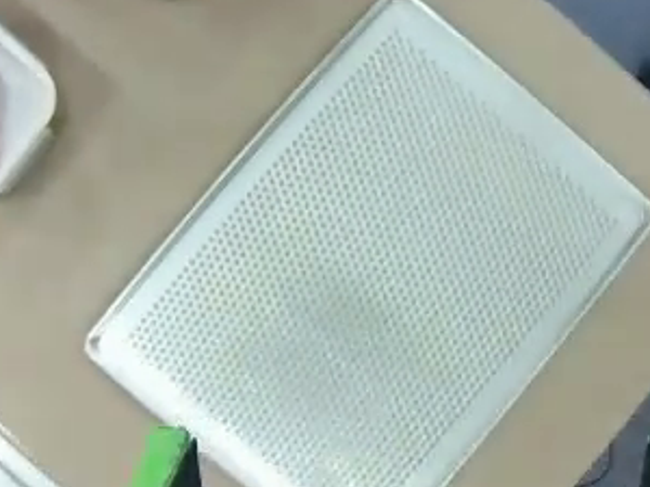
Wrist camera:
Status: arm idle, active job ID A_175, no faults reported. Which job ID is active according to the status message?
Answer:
A_175
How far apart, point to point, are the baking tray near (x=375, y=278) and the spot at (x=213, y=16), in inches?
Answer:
10.4
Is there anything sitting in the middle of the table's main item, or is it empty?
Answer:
It is empty.
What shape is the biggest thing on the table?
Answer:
It is a rectangle with slightly rounded corners.
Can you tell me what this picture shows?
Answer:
A perforated metal tray lies on a beige table, with parts of white objects at the left edge and a bright green piece near the bottom.
